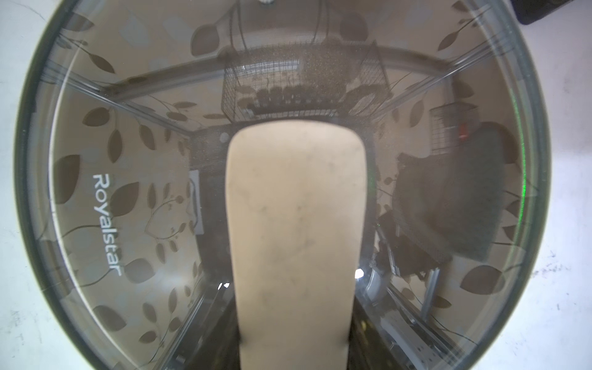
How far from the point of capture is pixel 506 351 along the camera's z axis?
0.789ft

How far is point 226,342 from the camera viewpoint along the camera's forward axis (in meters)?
0.065

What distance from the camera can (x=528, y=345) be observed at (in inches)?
9.42

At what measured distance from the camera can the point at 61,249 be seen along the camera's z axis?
0.320 ft

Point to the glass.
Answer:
(128,160)

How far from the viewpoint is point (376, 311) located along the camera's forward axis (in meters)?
0.132

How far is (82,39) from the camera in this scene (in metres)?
0.085

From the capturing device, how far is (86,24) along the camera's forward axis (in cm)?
8.3

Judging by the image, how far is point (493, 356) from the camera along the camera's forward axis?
241 mm
